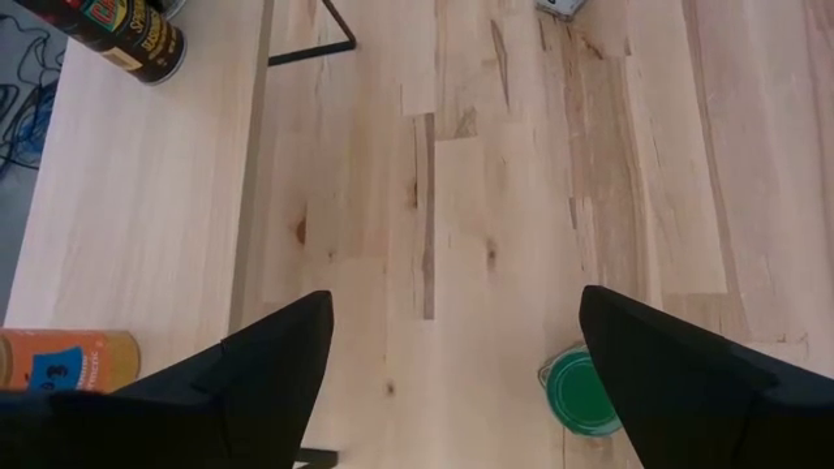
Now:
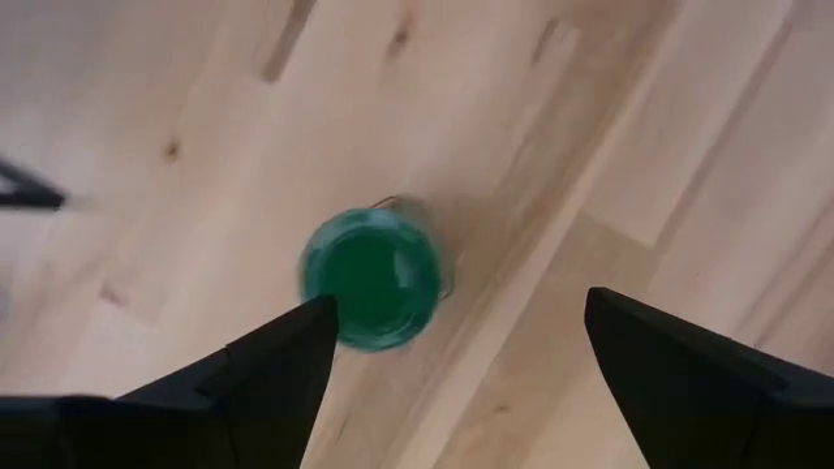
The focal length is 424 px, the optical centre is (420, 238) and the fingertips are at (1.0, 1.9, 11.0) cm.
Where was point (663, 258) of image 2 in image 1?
[742, 295]
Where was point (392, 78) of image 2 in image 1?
[499, 279]
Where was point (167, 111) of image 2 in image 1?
[377, 367]
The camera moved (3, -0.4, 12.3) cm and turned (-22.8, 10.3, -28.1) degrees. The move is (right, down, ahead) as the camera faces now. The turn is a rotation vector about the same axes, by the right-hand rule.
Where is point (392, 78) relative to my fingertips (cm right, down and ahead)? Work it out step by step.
Match in image 1: (499, 279)
Lens distortion: small
Corrected for the turn = (499, 279) rotated by (22.8, -10.3, 28.1) degrees = (438, 128)
Shift in y = 128 - 78 = 50 px
Pixels from centre = 128 - 238 = -110 px
Depth = (focal length × move down - pixels from centre × move ahead) / shift = (424 × (-0.4) - (-110) × 12.3) / 50 = (-169.6 - (-1353)) / 50 = 1183.4 / 50 = 23.7 cm
Right of the camera = (x - centre x) × depth / focal length = (392 - 420) × 23.7 / 424 = -1.6 cm
Down from the camera = (y - centre y) × depth / focal length = (78 - 238) × 23.7 / 424 = -8.9 cm
From the fingertips = (right, down, depth) - fingertips = (-1.6, -8.9, 23.7) - (1.0, 1.9, 11.0) = (-2.6, -10.8, 12.7) cm
Would closing now pinch that exact spot? no
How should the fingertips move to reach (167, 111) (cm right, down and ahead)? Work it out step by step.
Match in image 1: (377, 367)
Lens distortion: small
Corrected for the turn = (377, 367) rotated by (22.8, -10.3, 28.1) degrees = (286, 147)
Shift in x = 286 - 167 = 119 px
Pixels from centre = 286 - 420 = -134 px
Depth = (focal length × move right - pixels from centre × move ahead) / shift = (424 × 3 - (-134) × 12.3) / 119 = (1272 - (-1648.2)) / 119 = 2920.2 / 119 = 24.5 cm
Right of the camera ≈ -14.8 cm
Down from the camera ≈ -7.5 cm
From the fingertips = (right, down, depth) - fingertips = (-14.8, -7.5, 24.5) - (1.0, 1.9, 11.0) = (-15.8, -9.4, 13.5) cm
Would closing now pinch that exact spot? no
